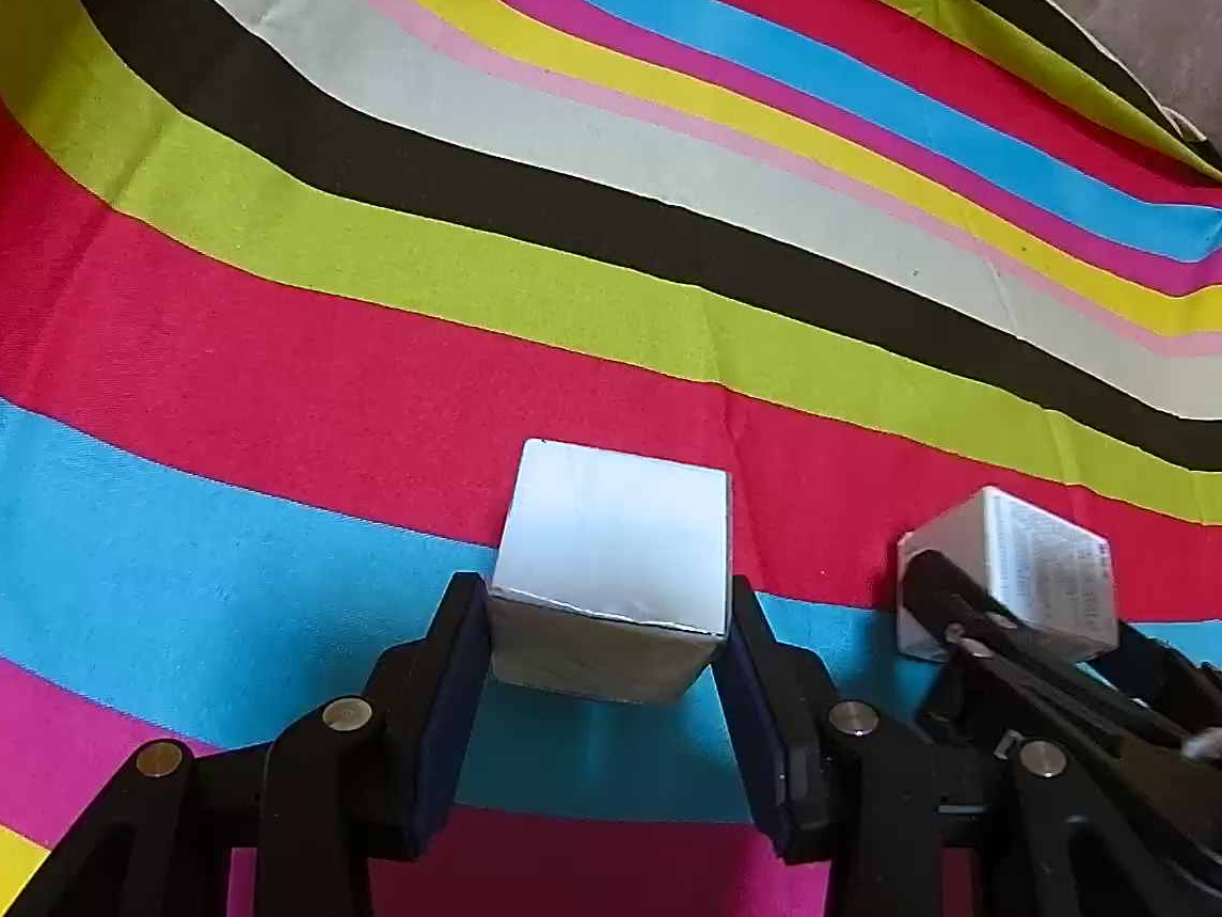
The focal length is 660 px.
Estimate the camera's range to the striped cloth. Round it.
From the lens, the striped cloth is about 0.22 m away.
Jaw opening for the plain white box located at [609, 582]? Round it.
Width-wise, the plain white box located at [609, 582] comes in at 0.04 m.
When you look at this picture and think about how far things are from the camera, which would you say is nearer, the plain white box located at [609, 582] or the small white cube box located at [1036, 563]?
Of the plain white box located at [609, 582] and the small white cube box located at [1036, 563], the lower depth value goes to the plain white box.
